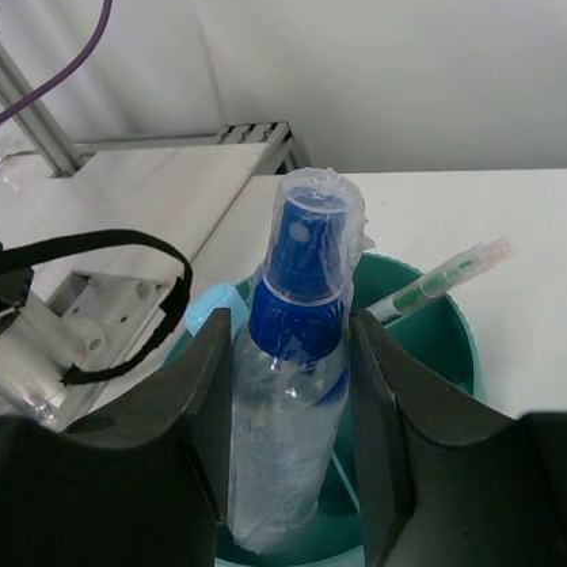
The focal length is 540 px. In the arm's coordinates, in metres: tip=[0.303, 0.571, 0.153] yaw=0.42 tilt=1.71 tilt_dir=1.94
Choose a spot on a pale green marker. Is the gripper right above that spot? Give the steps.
Pale green marker: pixel (476, 261)
Spot straight below the gripper: (406, 543)
Error right in the image ≈ 0.058 m
Error up in the image ≈ 0.044 m
Image right, in the arm's axes = (cos(yaw), sin(yaw)) = (cos(0.42), sin(0.42)) = (0.913, 0.408)
Image up, in the arm's axes = (-sin(yaw), cos(yaw)) = (-0.408, 0.913)
Move = error right × image right + error up × image up = 0.058 × (0.913, 0.408) + 0.044 × (-0.408, 0.913) = (0.035, 0.064) m
Goal = tip + move = (0.303, 0.571) + (0.035, 0.064) = (0.338, 0.635) m
Distance to move = √(0.035² + 0.064²) = 0.073 m
Lined up (within 0.02 m)? 0.073 ≥ 0.02, so no
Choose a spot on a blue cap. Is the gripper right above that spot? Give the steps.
Blue cap: pixel (223, 295)
Spot straight below the gripper: (406, 543)
Error right in the image ≈ -0.037 m
Error up in the image ≈ 0.045 m
Image right, in the arm's axes = (cos(yaw), sin(yaw)) = (cos(0.42), sin(0.42)) = (0.913, 0.408)
Image up, in the arm's axes = (-sin(yaw), cos(yaw)) = (-0.408, 0.913)
Move = error right × image right + error up × image up = -0.037 × (0.913, 0.408) + 0.045 × (-0.408, 0.913) = (-0.052, 0.026) m
Goal = tip + move = (0.303, 0.571) + (-0.052, 0.026) = (0.251, 0.597) m
Distance to move = √((-0.052)² + 0.026²) = 0.058 m
Lined up (within 0.02 m)? 0.058 ≥ 0.02, so no
